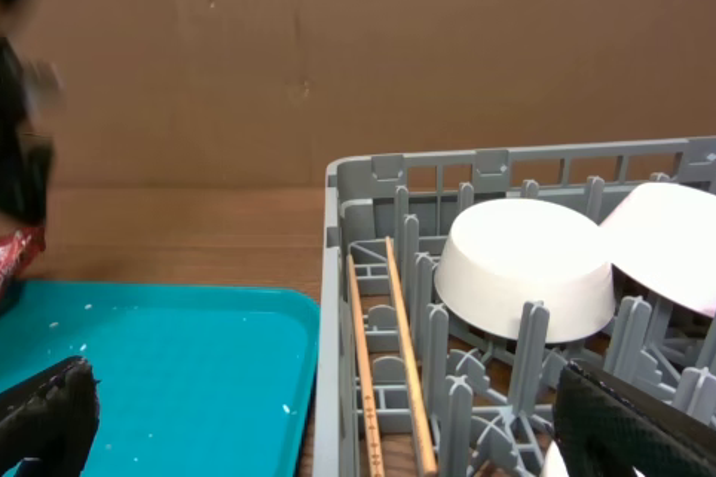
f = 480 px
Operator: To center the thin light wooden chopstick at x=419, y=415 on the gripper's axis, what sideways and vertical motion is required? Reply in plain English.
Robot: To center the thin light wooden chopstick at x=419, y=415 on the tool axis, the gripper moves 5.1 cm to the right and 14.0 cm down.
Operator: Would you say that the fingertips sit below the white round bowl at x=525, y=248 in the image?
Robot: Yes.
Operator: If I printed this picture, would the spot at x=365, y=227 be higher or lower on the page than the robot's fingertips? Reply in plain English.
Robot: In the picture, the spot at x=365, y=227 appears higher than the robot's fingertips.
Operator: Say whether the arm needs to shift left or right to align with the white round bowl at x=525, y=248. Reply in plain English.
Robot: With the gripper as reference, the white round bowl at x=525, y=248 sits to the right.
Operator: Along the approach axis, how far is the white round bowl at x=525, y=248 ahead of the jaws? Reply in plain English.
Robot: Measured along the approach axis, the fingertips are short of the white round bowl at x=525, y=248 by 18.9 cm.
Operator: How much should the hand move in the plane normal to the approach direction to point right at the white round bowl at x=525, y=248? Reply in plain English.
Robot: To center the white round bowl at x=525, y=248 on the tool axis, the gripper moves 12.3 cm to the right and 7.5 cm down.
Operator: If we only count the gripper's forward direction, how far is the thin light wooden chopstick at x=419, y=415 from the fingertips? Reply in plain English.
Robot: Only counting the approach direction, the thin light wooden chopstick at x=419, y=415 is forward of the fingertip plane by 12.0 cm.
